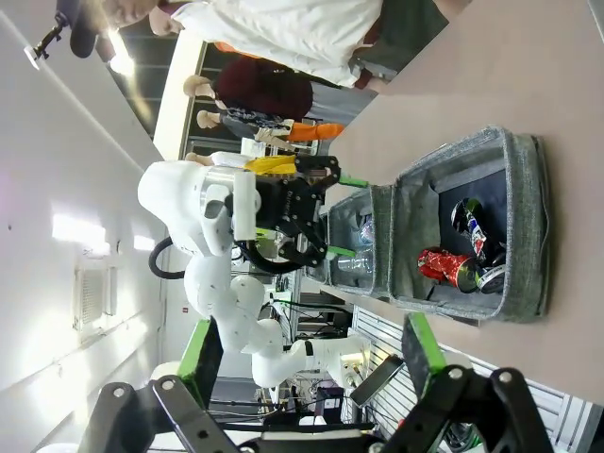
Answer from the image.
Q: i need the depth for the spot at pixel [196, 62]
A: I'd estimate 459.5 centimeters.
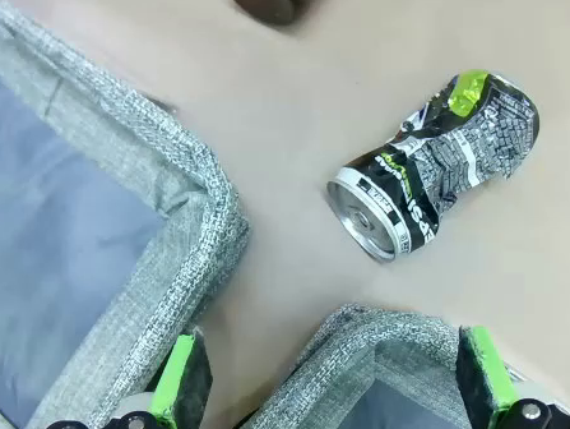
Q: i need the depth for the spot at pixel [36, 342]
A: I'd estimate 23.7 centimeters.
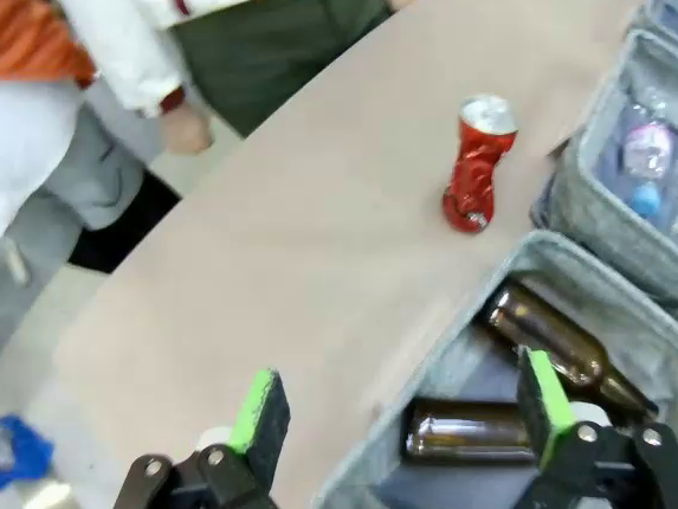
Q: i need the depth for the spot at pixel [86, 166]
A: I'd estimate 70.2 centimeters.
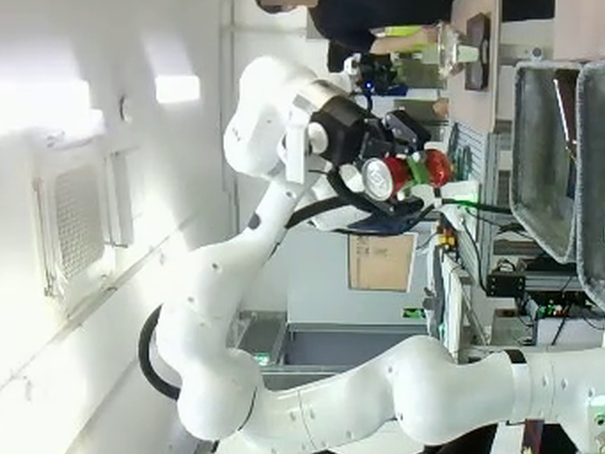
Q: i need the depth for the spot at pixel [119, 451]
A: I'd estimate 331.5 centimeters.
